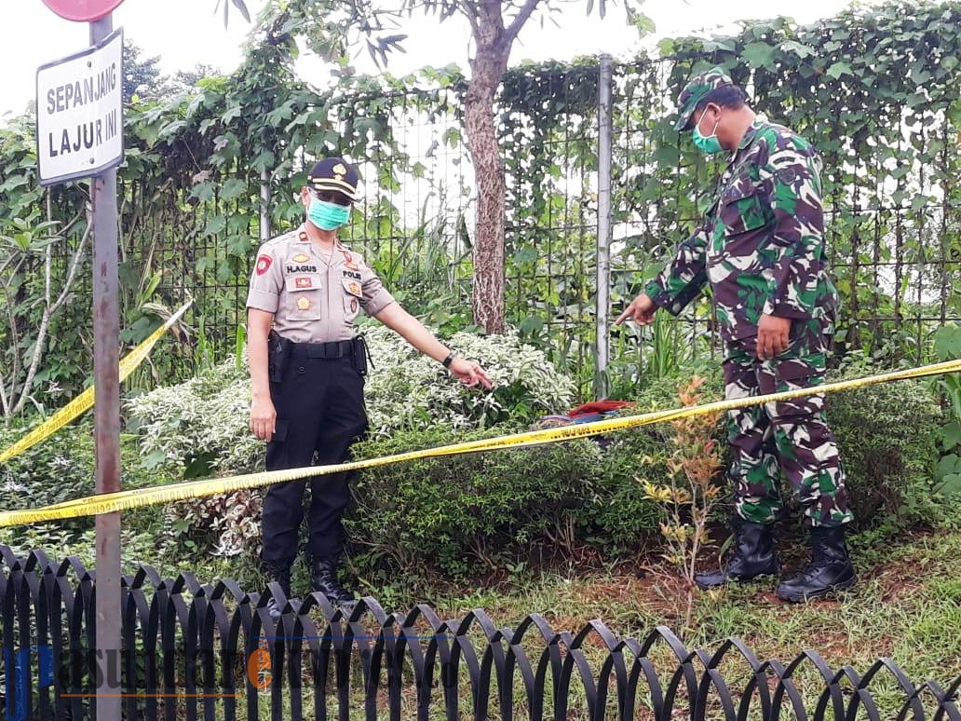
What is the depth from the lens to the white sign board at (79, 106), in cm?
222.3
